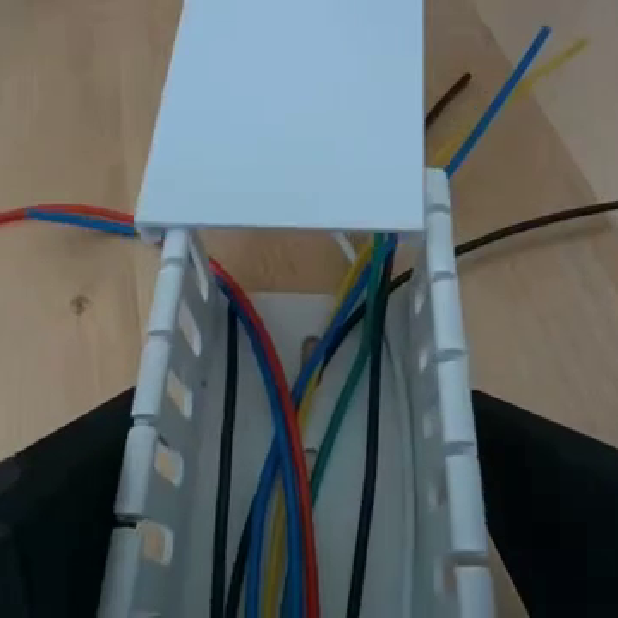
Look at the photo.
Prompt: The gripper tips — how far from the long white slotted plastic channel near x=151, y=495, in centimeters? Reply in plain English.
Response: It measures 3.7 centimetres.

